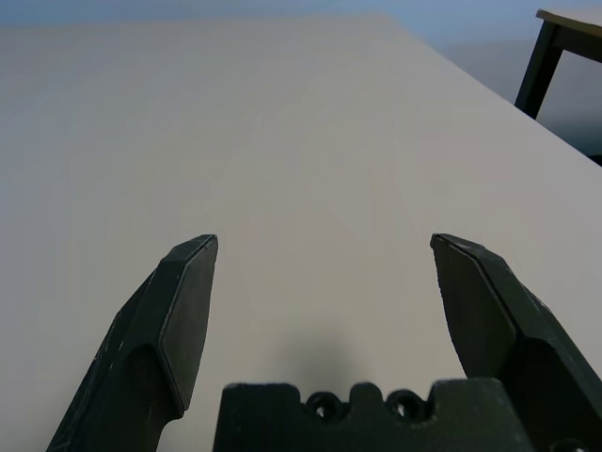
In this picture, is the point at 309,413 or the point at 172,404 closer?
the point at 309,413

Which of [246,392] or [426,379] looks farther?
[426,379]

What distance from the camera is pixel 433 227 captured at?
26.5 cm

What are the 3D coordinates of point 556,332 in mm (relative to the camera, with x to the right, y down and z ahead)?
(55, 23, 77)

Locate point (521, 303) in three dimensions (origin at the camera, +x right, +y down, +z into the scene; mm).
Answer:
(52, 18, 84)

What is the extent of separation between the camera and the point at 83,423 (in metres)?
0.061

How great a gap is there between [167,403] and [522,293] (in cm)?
8.6

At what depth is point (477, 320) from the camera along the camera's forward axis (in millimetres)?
94

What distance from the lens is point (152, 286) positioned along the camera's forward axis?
88 mm

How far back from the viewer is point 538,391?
0.250 ft

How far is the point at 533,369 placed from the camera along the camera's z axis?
0.254 ft

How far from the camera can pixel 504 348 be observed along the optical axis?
0.081m

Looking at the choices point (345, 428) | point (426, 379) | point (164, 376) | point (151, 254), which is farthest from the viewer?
point (151, 254)

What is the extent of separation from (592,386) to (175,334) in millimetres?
83

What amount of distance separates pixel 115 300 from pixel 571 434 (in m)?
0.219

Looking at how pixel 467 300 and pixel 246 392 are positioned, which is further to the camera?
pixel 467 300

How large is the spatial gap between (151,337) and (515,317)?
0.078 m

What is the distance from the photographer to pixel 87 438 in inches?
2.33

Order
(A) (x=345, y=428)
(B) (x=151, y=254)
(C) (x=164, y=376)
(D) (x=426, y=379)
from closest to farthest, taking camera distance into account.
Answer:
(A) (x=345, y=428)
(C) (x=164, y=376)
(D) (x=426, y=379)
(B) (x=151, y=254)

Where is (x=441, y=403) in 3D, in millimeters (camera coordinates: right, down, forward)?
(24, 29, 59)

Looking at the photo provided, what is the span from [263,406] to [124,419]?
27 mm

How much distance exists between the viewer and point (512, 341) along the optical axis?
0.079m
